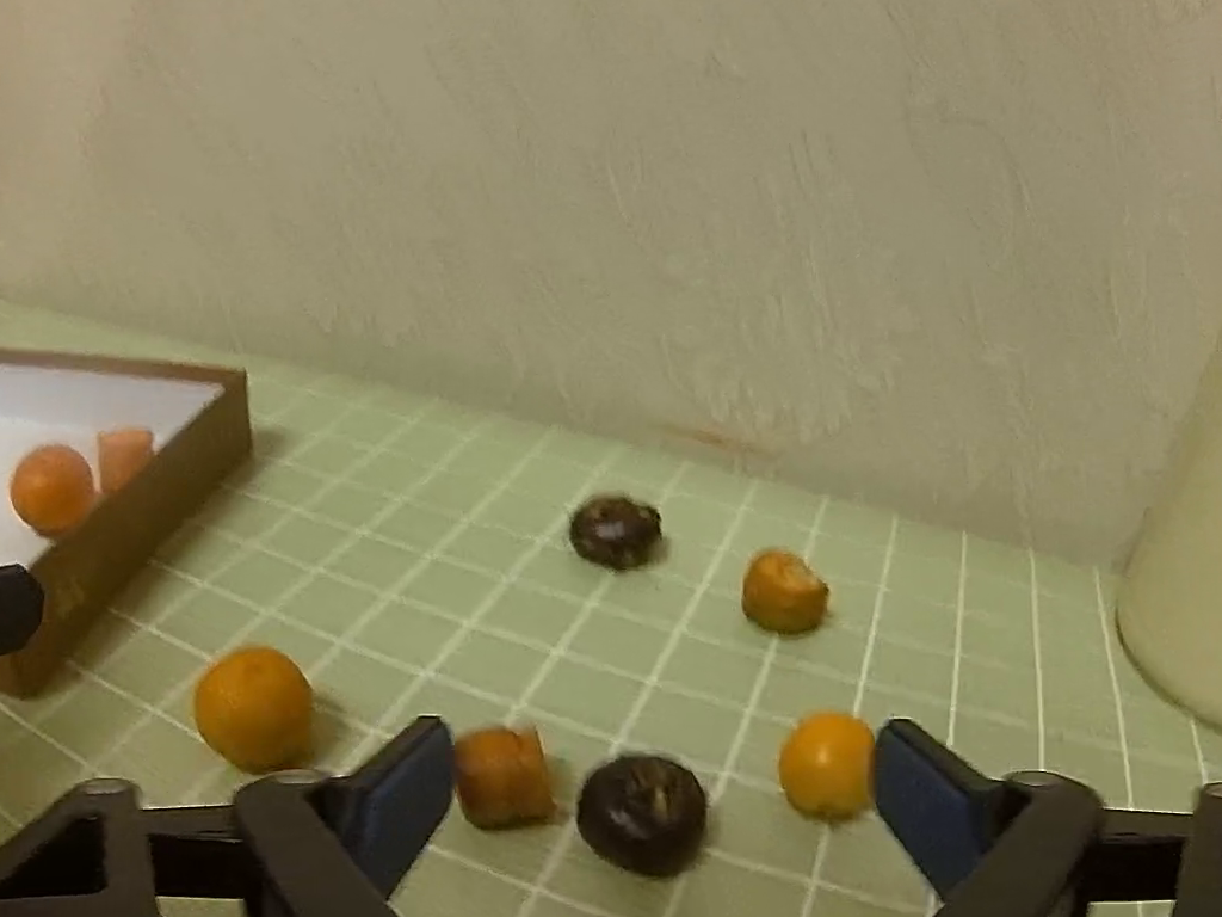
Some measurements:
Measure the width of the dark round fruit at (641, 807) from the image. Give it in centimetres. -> 3.9 cm
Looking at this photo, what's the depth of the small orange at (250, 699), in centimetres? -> 25.1 cm
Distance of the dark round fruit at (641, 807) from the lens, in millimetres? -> 250 mm
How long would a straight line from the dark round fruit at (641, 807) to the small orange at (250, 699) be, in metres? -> 0.125 m
